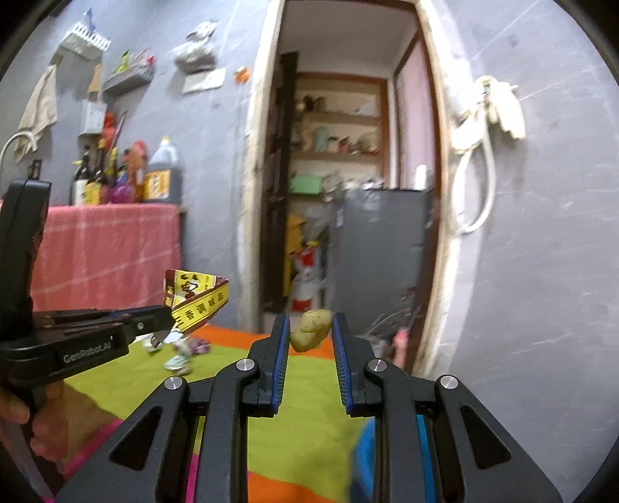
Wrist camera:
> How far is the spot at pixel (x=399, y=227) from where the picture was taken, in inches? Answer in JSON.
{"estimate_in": 43.1}
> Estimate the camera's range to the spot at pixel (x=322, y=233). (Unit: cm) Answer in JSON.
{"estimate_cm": 174.8}
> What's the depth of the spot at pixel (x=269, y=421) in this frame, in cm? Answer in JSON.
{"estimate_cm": 20.5}
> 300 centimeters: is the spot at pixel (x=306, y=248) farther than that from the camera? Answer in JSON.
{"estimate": false}
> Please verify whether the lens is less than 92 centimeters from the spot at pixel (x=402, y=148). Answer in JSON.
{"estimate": false}
